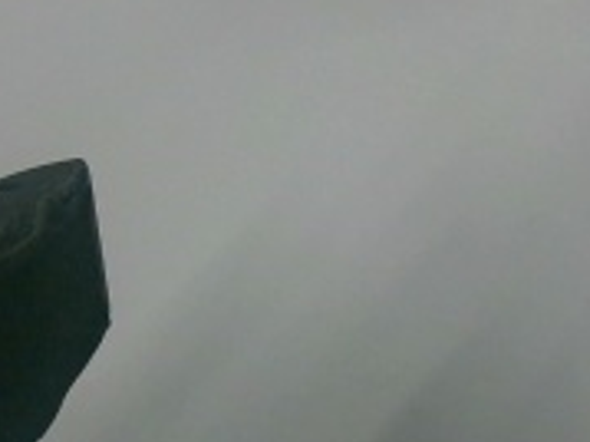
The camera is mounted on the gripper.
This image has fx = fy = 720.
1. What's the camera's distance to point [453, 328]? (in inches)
5.5 in
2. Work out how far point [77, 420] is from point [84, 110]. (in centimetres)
9.1 cm
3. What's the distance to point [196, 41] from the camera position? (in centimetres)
21.0 cm
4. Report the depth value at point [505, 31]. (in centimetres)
18.1 cm
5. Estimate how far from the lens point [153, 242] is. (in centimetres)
17.1 cm
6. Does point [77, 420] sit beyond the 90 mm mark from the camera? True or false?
true
